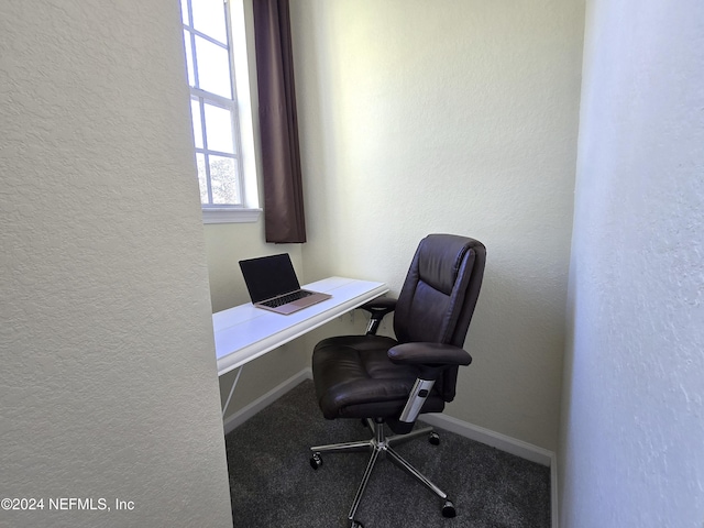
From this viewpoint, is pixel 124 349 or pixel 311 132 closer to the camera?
pixel 124 349

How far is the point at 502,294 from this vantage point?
1536 mm

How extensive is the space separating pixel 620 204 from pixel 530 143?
1.04 meters

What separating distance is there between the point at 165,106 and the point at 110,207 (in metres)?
0.23

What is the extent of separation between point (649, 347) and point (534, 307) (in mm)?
1245

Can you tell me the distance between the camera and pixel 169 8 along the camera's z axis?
63 cm

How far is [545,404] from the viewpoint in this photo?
4.90 ft

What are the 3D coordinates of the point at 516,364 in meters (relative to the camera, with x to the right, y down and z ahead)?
(0.82, 0.50, 1.54)

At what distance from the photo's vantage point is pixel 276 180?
186 centimetres

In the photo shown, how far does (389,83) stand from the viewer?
1664mm

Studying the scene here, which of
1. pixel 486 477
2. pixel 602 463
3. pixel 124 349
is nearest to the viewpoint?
pixel 602 463

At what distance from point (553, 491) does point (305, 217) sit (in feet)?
6.24

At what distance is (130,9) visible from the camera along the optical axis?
57cm

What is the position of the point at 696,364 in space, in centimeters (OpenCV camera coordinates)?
(27, 8, 24)

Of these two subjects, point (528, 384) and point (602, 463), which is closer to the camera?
point (602, 463)

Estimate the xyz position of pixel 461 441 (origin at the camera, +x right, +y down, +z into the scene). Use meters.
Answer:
(0.60, 0.97, 1.68)

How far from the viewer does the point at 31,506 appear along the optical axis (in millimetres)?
497

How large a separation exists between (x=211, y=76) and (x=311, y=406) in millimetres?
2070

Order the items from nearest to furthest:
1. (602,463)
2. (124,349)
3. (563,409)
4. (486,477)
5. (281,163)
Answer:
(602,463) → (124,349) → (563,409) → (486,477) → (281,163)

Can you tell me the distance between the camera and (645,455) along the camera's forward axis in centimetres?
33

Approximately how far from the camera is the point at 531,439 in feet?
5.07

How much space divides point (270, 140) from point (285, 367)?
1510 millimetres

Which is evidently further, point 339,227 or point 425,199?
point 339,227
